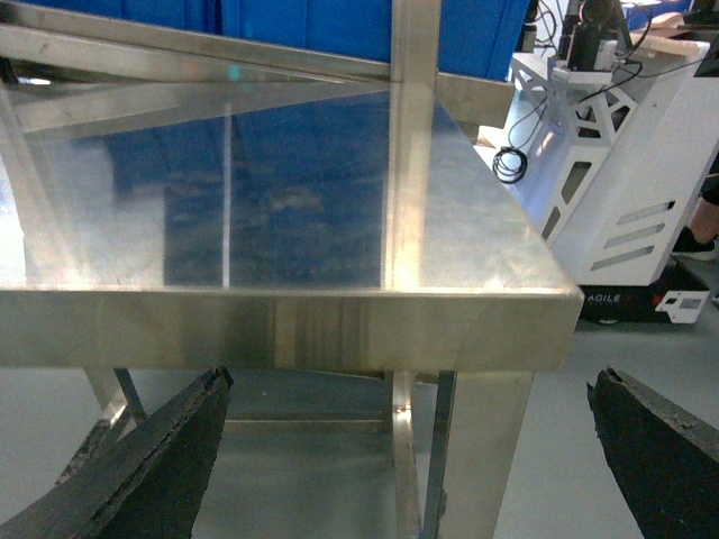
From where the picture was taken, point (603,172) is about 4 feet away.
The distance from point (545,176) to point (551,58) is 1 foot.
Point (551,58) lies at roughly 4 feet from the camera.
